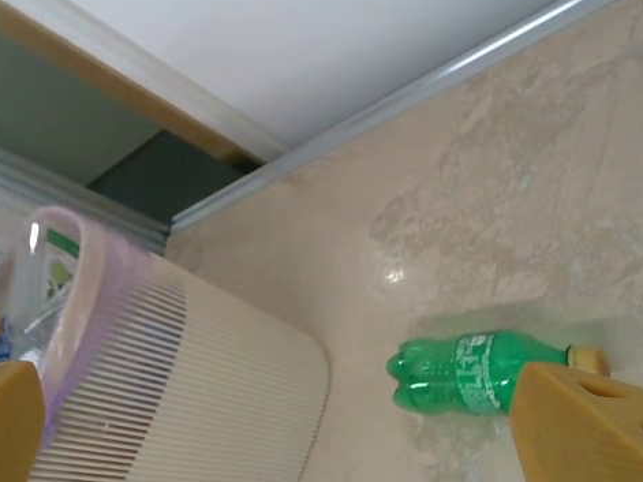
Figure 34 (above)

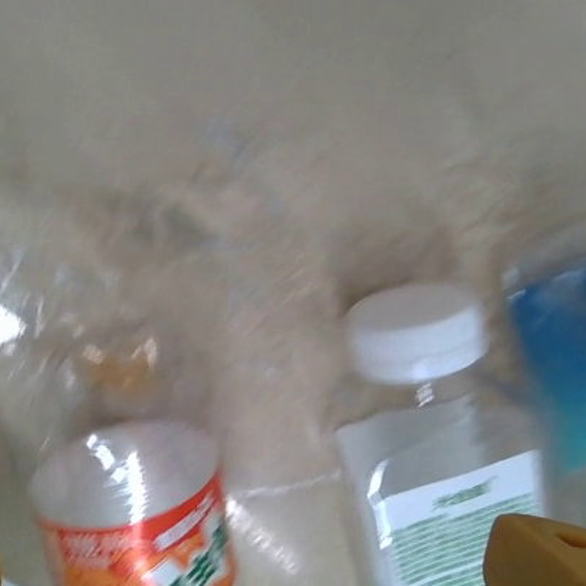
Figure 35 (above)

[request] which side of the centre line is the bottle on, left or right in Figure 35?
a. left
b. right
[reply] a. left
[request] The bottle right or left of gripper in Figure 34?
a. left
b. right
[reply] b. right
